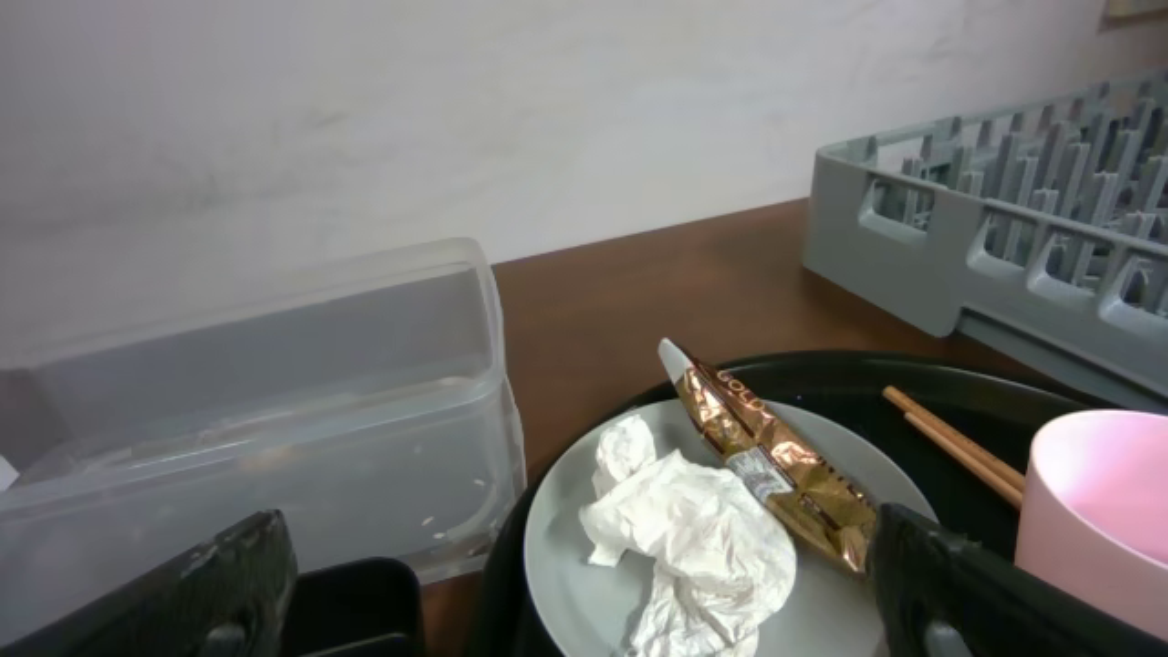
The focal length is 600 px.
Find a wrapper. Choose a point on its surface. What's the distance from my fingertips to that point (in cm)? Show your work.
Where the fingertips would meet: at (579, 540), depth ≈ 9.5 cm
Wrapper: at (796, 484), depth ≈ 28.8 cm
Forward = object depth - fingertip depth = 28.8 - 9.5 = 19.3 cm
Right of the fingertips ≈ 10.4 cm
Down from the fingertips ≈ 4.1 cm
Total distance = √(forward² + right² + down²) = √(19.3² + 10.4² + 4.1²) = 22.3 cm
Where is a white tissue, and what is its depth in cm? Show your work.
Position in the image: (676, 511)
Edge pixels: (586, 506), (770, 615)
Size in pixels = √((770 - 586)² + (615 - 506)²) = 214 px
Real size ≈ 8.9 cm
Distance from the camera = focal length × real size / size in pixels = 600 × 8.9 / 214 = 25.0 cm
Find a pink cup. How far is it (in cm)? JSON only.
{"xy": [1092, 530], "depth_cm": 17.6}
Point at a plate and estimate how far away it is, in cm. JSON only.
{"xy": [590, 599], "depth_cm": 26.9}
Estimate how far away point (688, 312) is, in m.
0.49
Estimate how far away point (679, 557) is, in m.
0.26
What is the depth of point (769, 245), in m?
0.59
